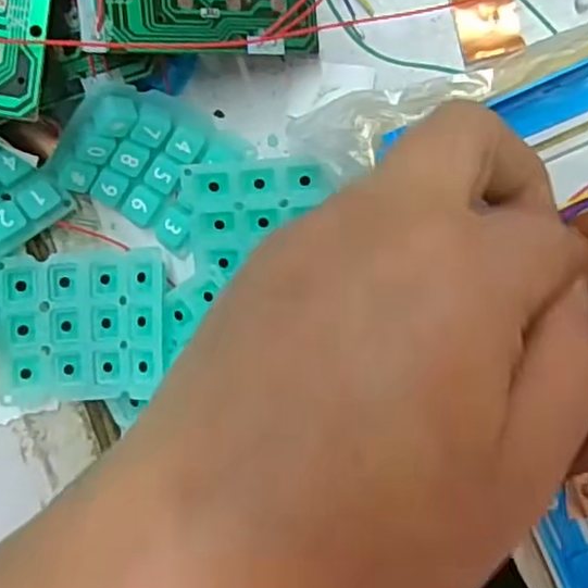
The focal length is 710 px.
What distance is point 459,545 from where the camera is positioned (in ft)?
0.394

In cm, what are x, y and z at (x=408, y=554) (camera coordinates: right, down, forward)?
(1.8, 4.1, 11.6)

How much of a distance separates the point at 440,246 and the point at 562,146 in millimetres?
103

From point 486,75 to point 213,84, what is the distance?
9.6 cm

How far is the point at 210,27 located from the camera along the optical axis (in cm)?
20.9

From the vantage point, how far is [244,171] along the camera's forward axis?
229 millimetres

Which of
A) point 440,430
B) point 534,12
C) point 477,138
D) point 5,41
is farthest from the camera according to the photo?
point 534,12

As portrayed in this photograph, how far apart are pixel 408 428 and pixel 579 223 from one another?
113mm

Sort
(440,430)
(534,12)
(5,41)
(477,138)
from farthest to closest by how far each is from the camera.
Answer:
1. (534,12)
2. (5,41)
3. (477,138)
4. (440,430)

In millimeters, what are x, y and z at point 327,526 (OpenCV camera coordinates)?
(5, 36, 114)

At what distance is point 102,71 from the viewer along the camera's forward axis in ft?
0.711

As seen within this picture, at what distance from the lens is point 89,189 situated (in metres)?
0.245

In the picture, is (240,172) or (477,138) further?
(240,172)

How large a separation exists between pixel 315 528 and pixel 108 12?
0.502 feet

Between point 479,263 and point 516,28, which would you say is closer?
point 479,263

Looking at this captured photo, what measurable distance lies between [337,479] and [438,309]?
1.28 inches

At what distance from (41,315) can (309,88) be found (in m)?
0.120

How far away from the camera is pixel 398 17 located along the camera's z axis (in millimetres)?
231

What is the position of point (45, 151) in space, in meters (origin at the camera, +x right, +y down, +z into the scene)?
(-0.082, -0.047, 0.235)

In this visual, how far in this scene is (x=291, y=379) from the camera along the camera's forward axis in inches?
4.87

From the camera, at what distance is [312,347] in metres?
0.125

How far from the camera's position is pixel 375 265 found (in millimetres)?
125
